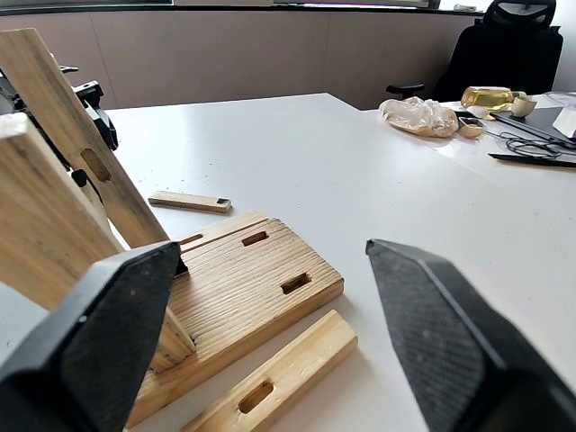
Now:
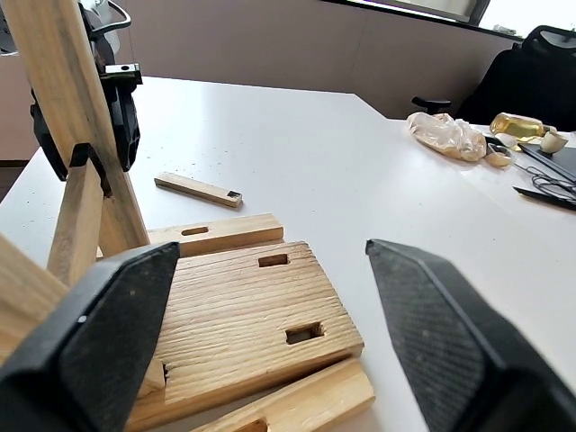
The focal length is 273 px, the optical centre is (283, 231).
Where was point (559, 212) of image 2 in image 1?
[535, 170]
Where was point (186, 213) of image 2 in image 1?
[182, 225]
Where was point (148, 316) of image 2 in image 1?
on the gripper
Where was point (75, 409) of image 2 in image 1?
on the gripper
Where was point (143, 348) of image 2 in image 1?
on the gripper
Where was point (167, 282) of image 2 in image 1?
on the gripper
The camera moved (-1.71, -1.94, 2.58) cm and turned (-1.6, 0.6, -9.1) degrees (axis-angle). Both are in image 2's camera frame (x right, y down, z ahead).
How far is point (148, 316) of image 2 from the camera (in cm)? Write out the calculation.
In image 1: it moves with the camera, so can't triangulate
Estimated depth ≈ 8.0 cm
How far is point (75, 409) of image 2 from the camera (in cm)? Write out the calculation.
In image 1: it moves with the camera, so can't triangulate
Estimated depth ≈ 5.3 cm
